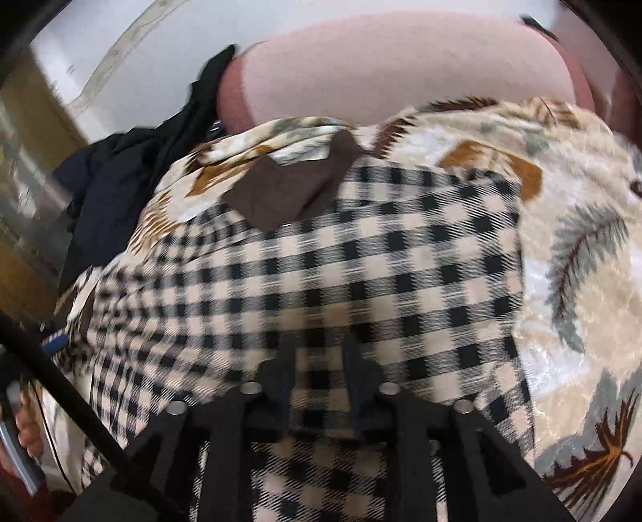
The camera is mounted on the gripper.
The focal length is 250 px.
The estimated depth of the spot at <416, 149> from the camera is 0.26 metres.
Looking at the spot at <289, 133> and the spot at <388, 412>, the one further back is the spot at <289, 133>.
The distance separating the spot at <525, 215> and the spot at <416, 149> is roughly 0.17 metres.
Given the spot at <451, 197> and the spot at <137, 262>, the farther one from the lens is the spot at <137, 262>.
Between the spot at <525, 215> and the spot at <189, 266>, the one that lies farther from the camera is the spot at <189, 266>.
The Euclidean distance from the spot at <137, 262> to the spot at <289, 133> measures 0.32 metres.
